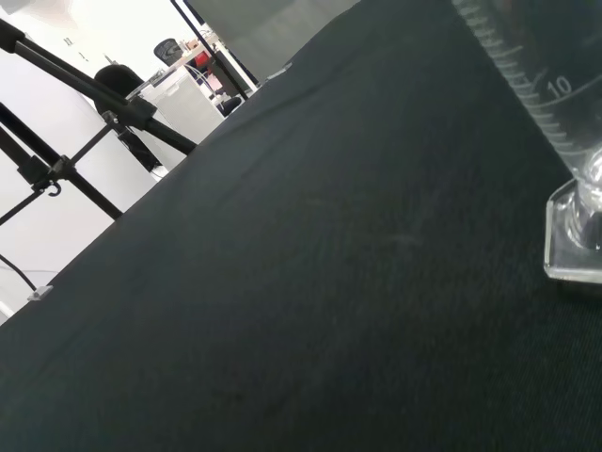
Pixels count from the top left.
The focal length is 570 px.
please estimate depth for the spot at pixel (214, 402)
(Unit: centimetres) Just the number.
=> 21.0
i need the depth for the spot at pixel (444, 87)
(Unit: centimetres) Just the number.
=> 33.1
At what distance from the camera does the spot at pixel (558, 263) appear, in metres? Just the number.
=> 0.156
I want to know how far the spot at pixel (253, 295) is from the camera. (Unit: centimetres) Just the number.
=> 26.4
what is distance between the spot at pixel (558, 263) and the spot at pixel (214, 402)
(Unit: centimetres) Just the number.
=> 12.7
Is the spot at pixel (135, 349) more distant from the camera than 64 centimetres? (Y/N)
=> N
